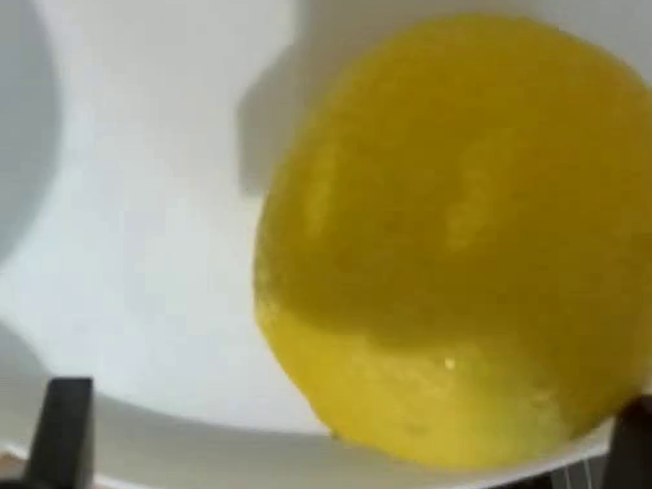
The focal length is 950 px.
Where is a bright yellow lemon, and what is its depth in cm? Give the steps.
Pixel: (485, 238)
Edge pixels: (379, 450), (588, 44)
Span in pixels = sqrt((588 - 379)^2 + (450 - 44)^2) = 457 px
Actual span ≈ 7.2 cm
Depth = focal length * actual span / span in pixels = 950 * 7.2 / 457 = 15.0 cm
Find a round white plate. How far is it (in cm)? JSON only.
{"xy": [136, 161], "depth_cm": 18.8}
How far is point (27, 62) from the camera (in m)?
0.180
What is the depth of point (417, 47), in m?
0.153
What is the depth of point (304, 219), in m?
0.154
